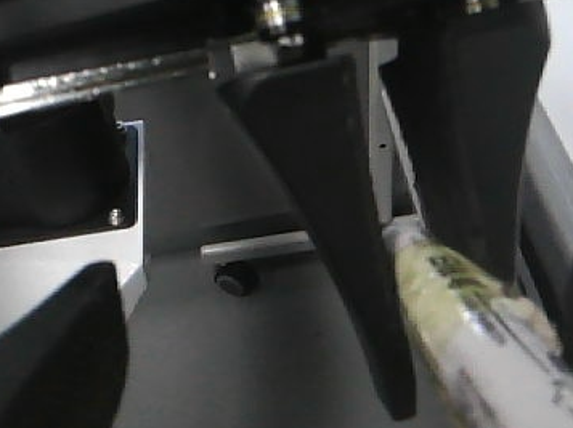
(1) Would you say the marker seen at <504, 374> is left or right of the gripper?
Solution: right
